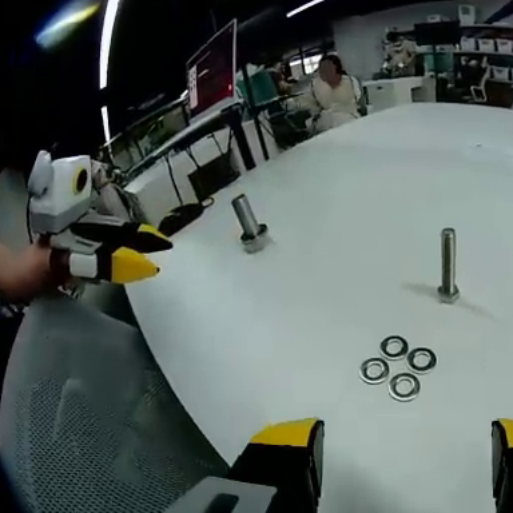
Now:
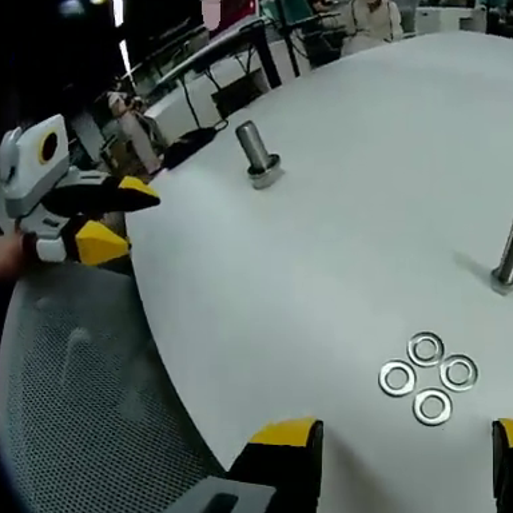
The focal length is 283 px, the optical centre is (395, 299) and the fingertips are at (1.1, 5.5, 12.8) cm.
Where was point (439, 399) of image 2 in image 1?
[408, 381]
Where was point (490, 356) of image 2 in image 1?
[444, 347]
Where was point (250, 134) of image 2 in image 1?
[243, 205]
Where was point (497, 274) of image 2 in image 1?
[442, 289]
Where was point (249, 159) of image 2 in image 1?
[242, 227]
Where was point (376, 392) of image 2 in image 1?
[357, 382]
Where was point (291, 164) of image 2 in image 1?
[275, 234]
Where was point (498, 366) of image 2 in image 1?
[452, 352]
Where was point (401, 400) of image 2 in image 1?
[378, 385]
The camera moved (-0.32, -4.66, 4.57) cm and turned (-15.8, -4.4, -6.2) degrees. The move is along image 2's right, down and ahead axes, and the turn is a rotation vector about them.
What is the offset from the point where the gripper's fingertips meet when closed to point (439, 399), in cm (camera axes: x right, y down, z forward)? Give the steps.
In image 1: (408, 381)
Lens distortion: small
Corrected for the turn = (408, 381) rotated by (15.8, 4.4, 6.2) degrees = (425, 303)
Disparity in y = 303 − 399 = -96 px
Pixels from centre = 303 − 299 = 4 px
Depth = (focal length × move down − pixels from centre × move ahead) ÷ disparity = (283 × (-4.66) − 4 × 4.57) ÷ (-96) = (-1318.78 − 18.28) ÷ (-96) = -1337.06 ÷ (-96) = 13.9 cm
Right of the camera ≈ 2.3 cm
Down from the camera ≈ 5.2 cm
Offset = (right, down, depth) − fingertips = (2.3, 5.2, 13.9) − (1.1, 5.5, 12.8) = (1.2, -0.3, 1.1) cm
Between the fingers? maybe
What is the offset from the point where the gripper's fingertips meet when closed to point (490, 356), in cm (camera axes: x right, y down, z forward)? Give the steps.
In image 1: (444, 347)
Lens distortion: small
Corrected for the turn = (444, 347) rotated by (15.8, 4.4, 6.2) degrees = (465, 275)
Disparity in y = 275 − 356 = -81 px
Pixels from centre = 275 − 299 = -24 px
Depth = (focal length × move down − pixels from centre × move ahead) ÷ disparity = (283 × (-4.66) − (-24) × 4.57) ÷ (-81) = (-1318.78 − (-109.68)) ÷ (-81) = -1209.1 ÷ (-81) = 14.9 cm
Right of the camera ≈ 5.3 cm
Down from the camera ≈ 3.1 cm
Offset = (right, down, depth) − fingertips = (5.3, 3.1, 14.9) − (1.1, 5.5, 12.8) = (4.2, -2.4, 2.1) cm
Between the fingers? no
